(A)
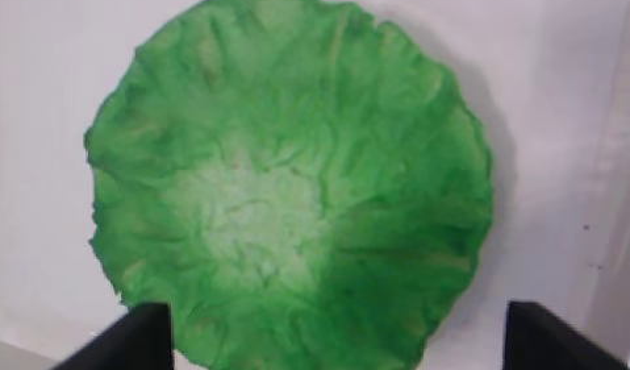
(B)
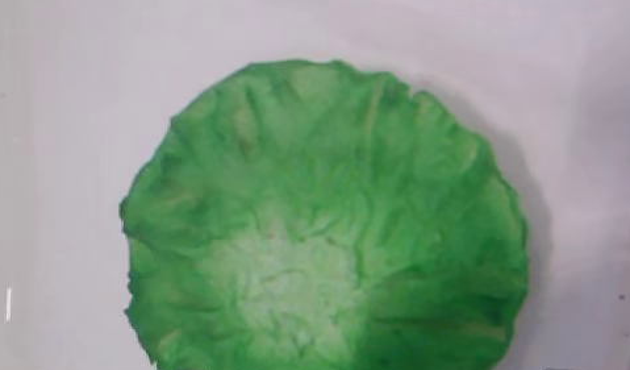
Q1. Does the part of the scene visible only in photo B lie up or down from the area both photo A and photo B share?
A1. up

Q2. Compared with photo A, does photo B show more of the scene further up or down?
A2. up

